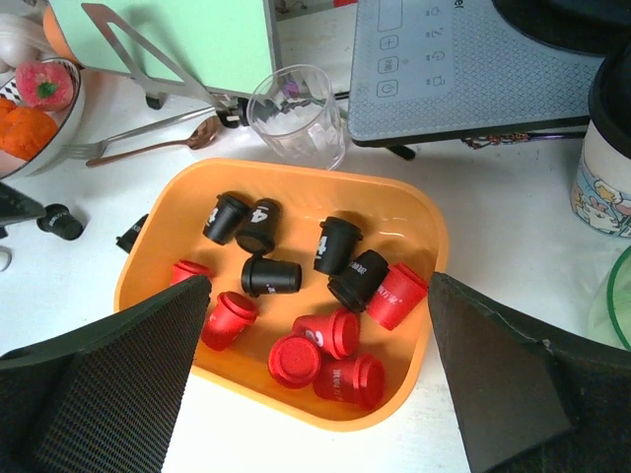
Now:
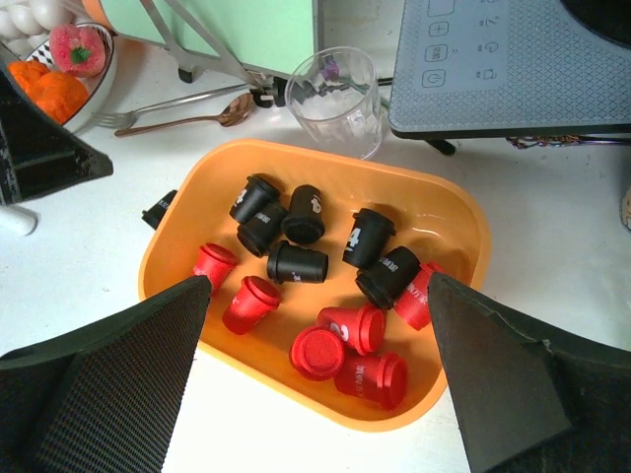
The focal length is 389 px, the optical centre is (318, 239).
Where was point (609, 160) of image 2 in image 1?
[557, 153]
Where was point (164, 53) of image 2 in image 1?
[130, 82]
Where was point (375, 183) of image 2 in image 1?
[341, 192]
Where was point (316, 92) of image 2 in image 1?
[279, 109]
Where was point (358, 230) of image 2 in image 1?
[325, 238]
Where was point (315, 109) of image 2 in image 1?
[278, 126]
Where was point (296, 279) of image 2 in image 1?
[271, 291]
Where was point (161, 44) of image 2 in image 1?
[127, 74]
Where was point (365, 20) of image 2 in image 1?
[322, 38]
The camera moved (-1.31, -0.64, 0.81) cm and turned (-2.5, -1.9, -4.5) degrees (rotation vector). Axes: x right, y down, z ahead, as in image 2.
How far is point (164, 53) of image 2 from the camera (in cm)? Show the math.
Match in image 1: (130, 82)
Lens distortion: small
With the camera's turn undone = (130, 82) rotated by (2.5, 1.9, 4.5) degrees = (156, 50)
Shift in x = 156 - 164 = -8 px, too small to triangulate
Depth by eye ≈ 51.7 cm
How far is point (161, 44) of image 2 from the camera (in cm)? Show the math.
Match in image 1: (127, 74)
Lens distortion: small
With the camera's turn undone = (127, 74) rotated by (2.5, 1.9, 4.5) degrees = (153, 42)
Shift in x = 153 - 161 = -8 px, too small to triangulate
Depth by eye ≈ 44.9 cm
